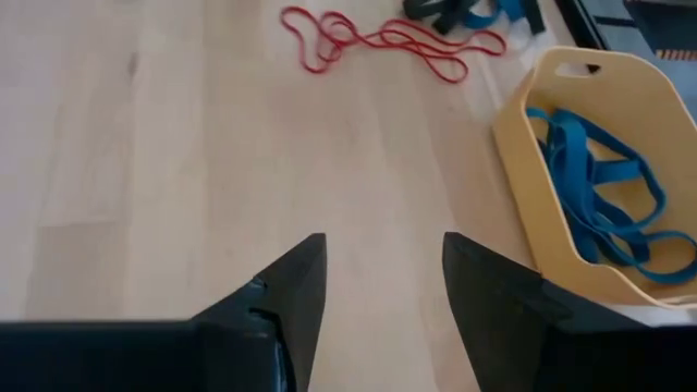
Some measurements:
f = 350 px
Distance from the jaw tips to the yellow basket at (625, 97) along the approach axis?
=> 239 mm.
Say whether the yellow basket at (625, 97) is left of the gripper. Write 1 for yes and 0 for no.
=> 0
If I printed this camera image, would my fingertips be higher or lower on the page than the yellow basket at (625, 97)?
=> Lower.
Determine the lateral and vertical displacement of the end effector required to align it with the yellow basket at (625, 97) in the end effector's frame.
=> Right: 246 mm, up: 26 mm.
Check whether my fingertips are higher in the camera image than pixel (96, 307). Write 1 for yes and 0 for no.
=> 1.
